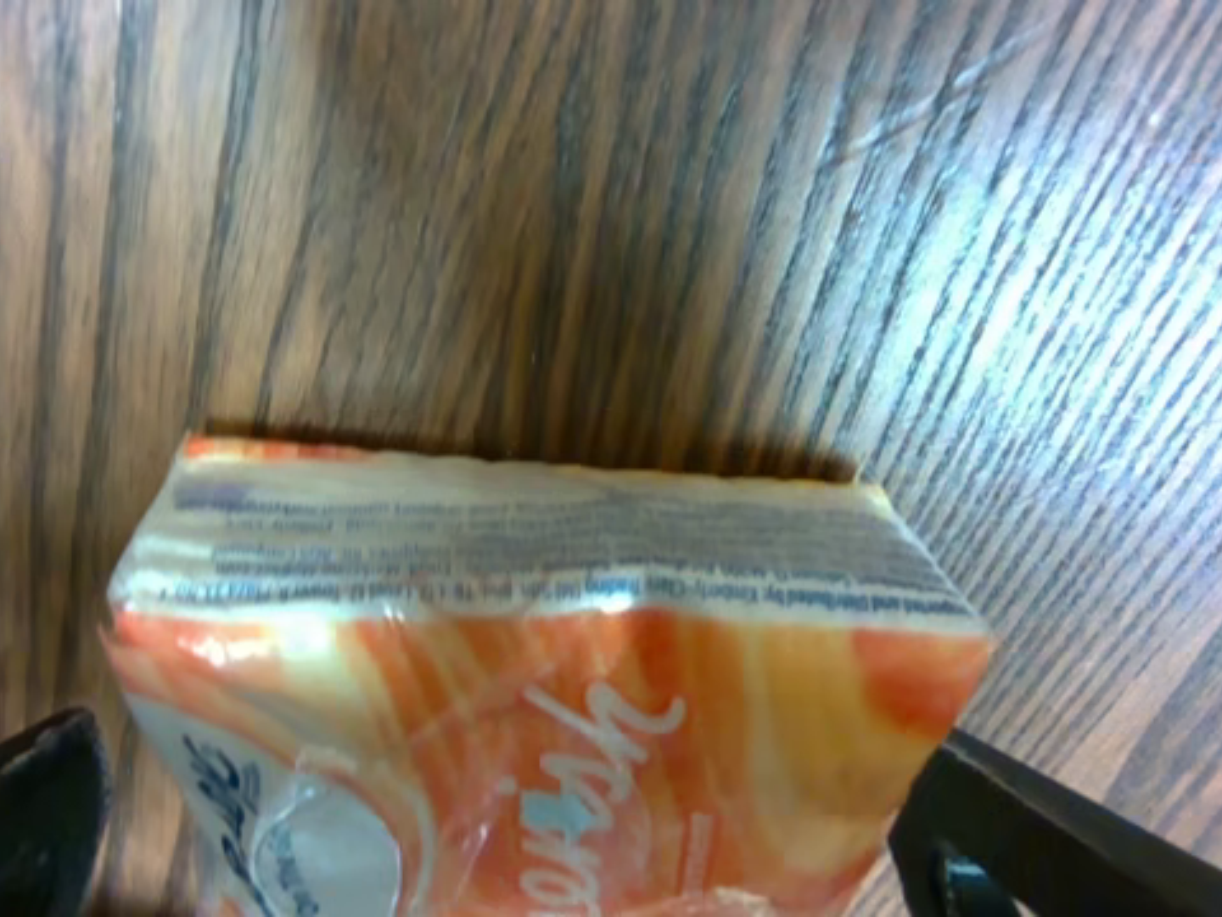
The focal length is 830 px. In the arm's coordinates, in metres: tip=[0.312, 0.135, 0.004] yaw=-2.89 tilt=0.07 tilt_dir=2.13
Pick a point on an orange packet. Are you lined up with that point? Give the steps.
Orange packet: pixel (551, 689)
Spot straight below the gripper: (489, 681)
Offset right in the image ≈ 0.004 m
Offset up in the image ≈ 0.028 m
Image right, in the arm's axes = (cos(yaw), sin(yaw)) = (cos(-2.89), sin(-2.89)) = (-0.969, -0.249)
Image up, in the arm's axes = (-sin(yaw), cos(yaw)) = (0.249, -0.969)
Move = offset right · image right + offset up · image up = 0.004 · (-0.969, -0.249) + 0.028 · (0.249, -0.969) = (0.003, -0.028) m
Goal = tip + move = (0.312, 0.135) + (0.003, -0.028) = (0.315, 0.107) m
Length of the move = √(0.003² + (-0.028)²) = 0.028 m
Lined up (within 0.02 m)? 0.028 ≥ 0.02, so no
